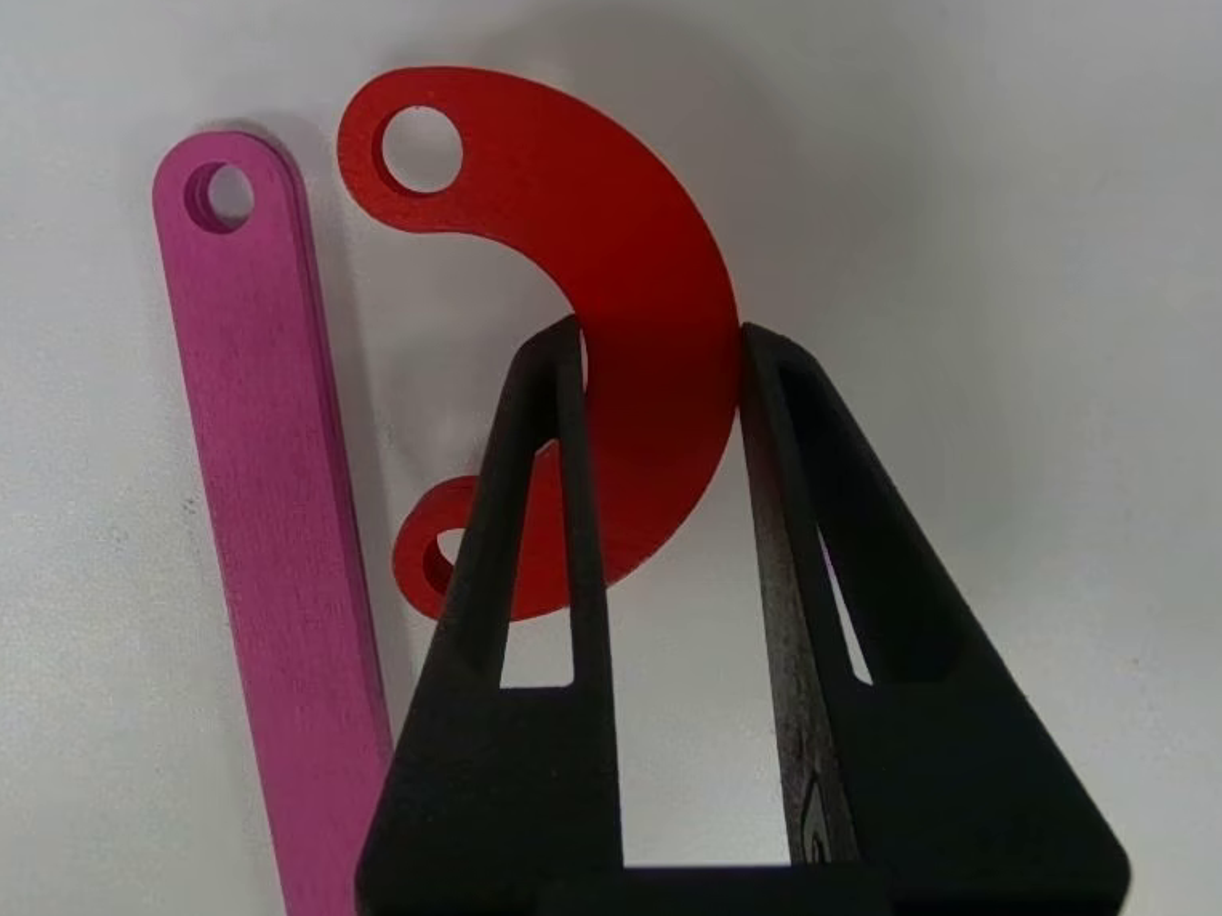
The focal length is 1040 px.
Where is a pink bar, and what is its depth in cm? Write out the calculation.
Location: (263, 474)
Endpoints: (217, 552), (356, 528)
Size in pixels = sqrt((356 - 217)^2 + (552 - 528)^2) = 141 px
True size: about 2.0 cm
Distance from the camera = focal length * true size / size in pixels = 1040 * 2.0 / 141 = 14.8 cm
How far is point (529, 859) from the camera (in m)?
0.067
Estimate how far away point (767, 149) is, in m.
0.137
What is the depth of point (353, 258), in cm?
14.1
